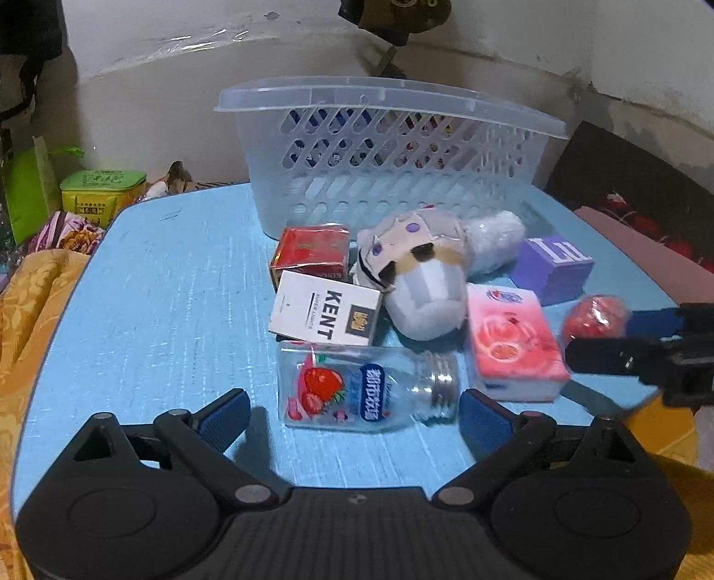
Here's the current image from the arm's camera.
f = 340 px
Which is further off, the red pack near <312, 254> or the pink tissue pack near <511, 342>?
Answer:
It's the red pack.
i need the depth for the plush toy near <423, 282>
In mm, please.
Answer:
Estimated at 169 mm.
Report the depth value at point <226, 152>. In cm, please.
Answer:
Close to 92.7 cm.
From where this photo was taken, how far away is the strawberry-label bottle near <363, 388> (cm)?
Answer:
Approximately 13.8 cm.
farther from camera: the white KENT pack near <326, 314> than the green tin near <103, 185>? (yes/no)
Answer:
No
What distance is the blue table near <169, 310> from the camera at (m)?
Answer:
Roughly 0.210 m from the viewpoint.
